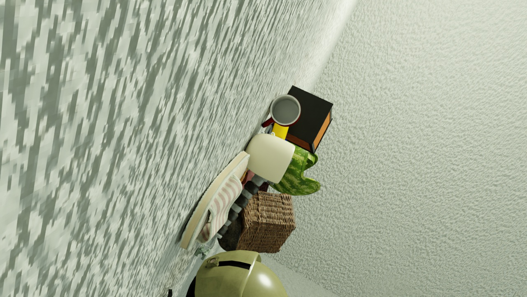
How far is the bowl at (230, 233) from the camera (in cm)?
116.0
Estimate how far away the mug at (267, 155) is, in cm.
87.5
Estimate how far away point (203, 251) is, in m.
0.983
